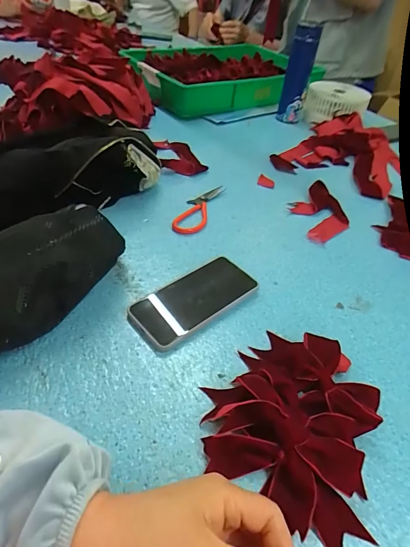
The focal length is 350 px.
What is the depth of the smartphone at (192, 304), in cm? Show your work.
Opposite edges: (142, 333), (238, 267)
Real span across the line of sight ≈ 15.0 cm
Span in pixels = √((238 − 142)² + (333 − 267)²) = 116 px
Distance from the camera = focal length × real span / span in pixels = 350 × 15.0 / 116 = 45.3 cm
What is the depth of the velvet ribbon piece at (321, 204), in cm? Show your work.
Opposite edges: (312, 183), (344, 231)
Real span across the line of sight ≈ 10.2 cm
Span in pixels = √((344 − 312)² + (231 − 183)²) = 58 px
Distance from the camera = focal length × real span / span in pixels = 350 × 10.2 / 58 = 61.6 cm
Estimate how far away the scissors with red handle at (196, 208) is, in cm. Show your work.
Opposite edges: (219, 186), (181, 235)
Real span across the line of sight ≈ 10.7 cm
Span in pixels = √((219 − 181)² + (235 − 186)²) = 62 px
Distance from the camera = focal length × real span / span in pixels = 350 × 10.7 / 62 = 60.4 cm
